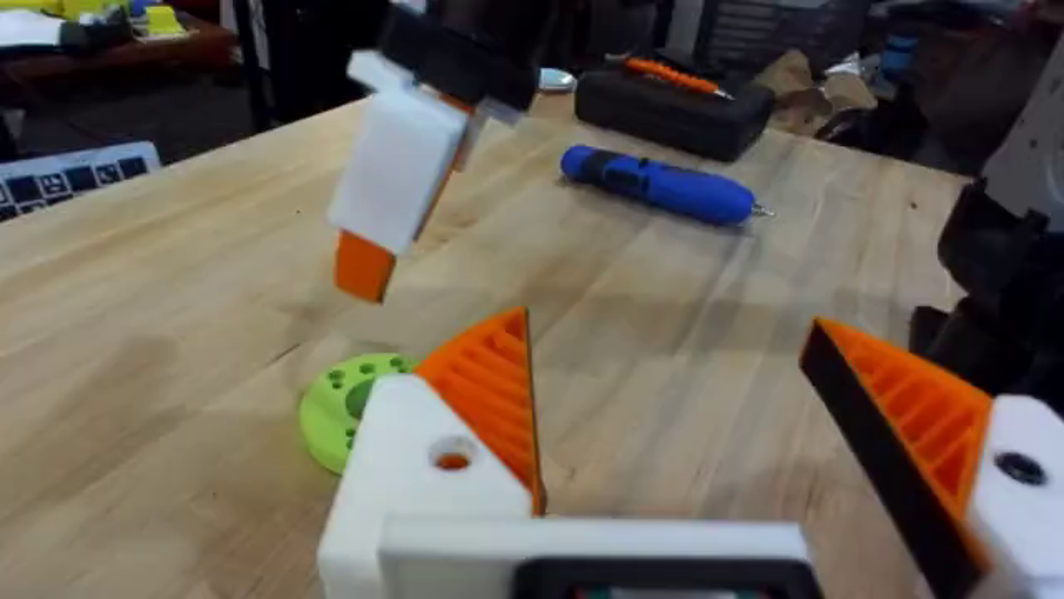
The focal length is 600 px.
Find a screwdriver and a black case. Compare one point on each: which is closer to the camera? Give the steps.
Screwdriver: at (704, 197), depth ≈ 60.2 cm
Black case: at (704, 123), depth ≈ 74.3 cm
Compare the depths: 60.2 < 74.3
Closer: screwdriver
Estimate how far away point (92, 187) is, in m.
1.35
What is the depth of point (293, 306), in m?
0.46
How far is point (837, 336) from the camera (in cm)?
16.2
